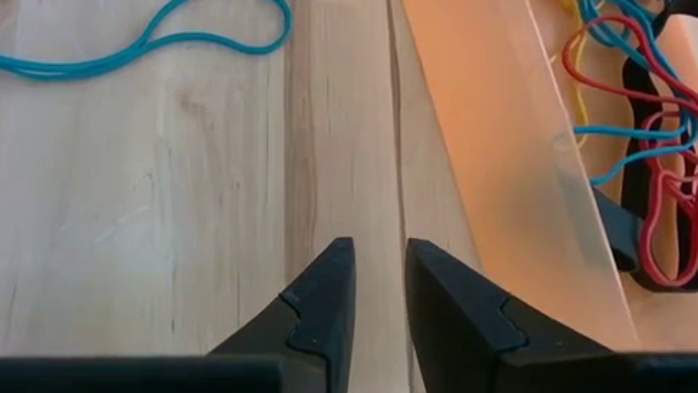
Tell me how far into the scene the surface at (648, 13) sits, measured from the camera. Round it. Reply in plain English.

Along the camera's viewing axis, the surface at (648, 13) is 9 in out.

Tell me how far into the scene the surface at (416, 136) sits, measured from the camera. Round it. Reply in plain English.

Along the camera's viewing axis, the surface at (416, 136) is 7 in out.

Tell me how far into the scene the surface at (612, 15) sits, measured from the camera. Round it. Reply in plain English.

Along the camera's viewing axis, the surface at (612, 15) is 8 in out.

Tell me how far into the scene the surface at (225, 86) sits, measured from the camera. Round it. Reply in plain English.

Along the camera's viewing axis, the surface at (225, 86) is 7 in out.

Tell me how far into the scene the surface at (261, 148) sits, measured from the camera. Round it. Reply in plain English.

Along the camera's viewing axis, the surface at (261, 148) is 7 in out.

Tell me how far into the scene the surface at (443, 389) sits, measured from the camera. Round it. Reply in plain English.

Along the camera's viewing axis, the surface at (443, 389) is 3 in out.

